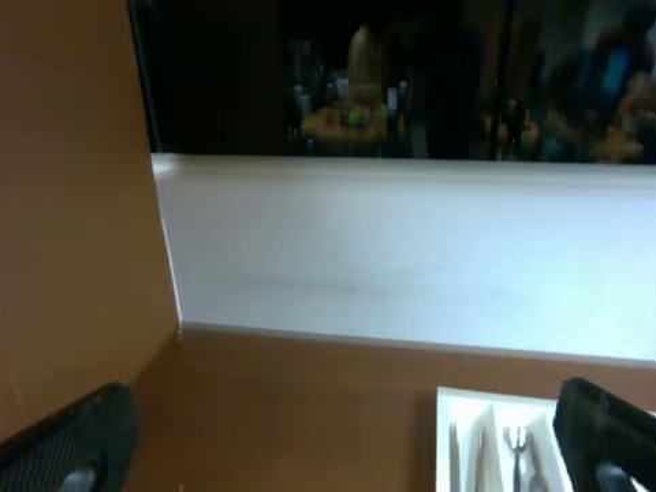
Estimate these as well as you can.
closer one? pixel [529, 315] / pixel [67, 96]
Pixel [67, 96]
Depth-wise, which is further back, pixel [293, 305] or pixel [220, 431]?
Pixel [293, 305]
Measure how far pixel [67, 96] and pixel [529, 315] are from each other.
Roughly 34.8 inches
